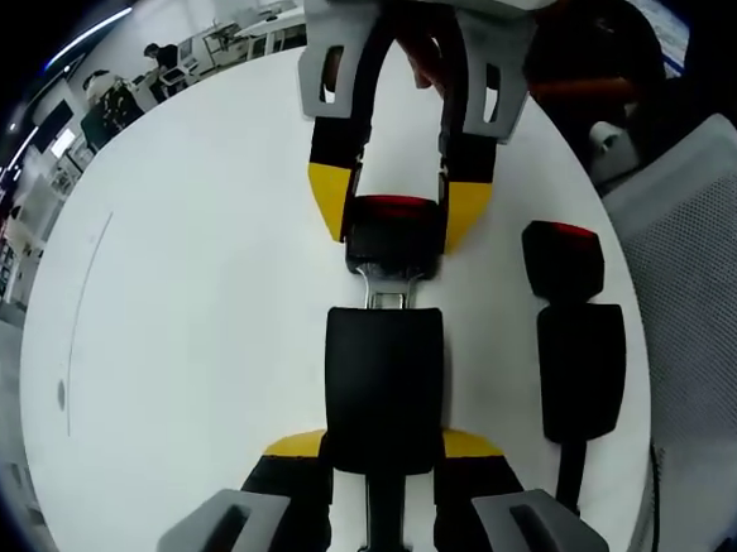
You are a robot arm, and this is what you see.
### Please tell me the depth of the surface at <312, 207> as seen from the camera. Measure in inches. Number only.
7.2

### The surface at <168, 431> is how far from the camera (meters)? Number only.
0.123

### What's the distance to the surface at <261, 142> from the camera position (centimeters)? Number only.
22.5

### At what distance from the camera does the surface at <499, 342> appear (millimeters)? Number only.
136

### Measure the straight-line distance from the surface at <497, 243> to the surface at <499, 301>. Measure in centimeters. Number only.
4.1

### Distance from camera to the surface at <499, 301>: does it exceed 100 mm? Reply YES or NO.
YES

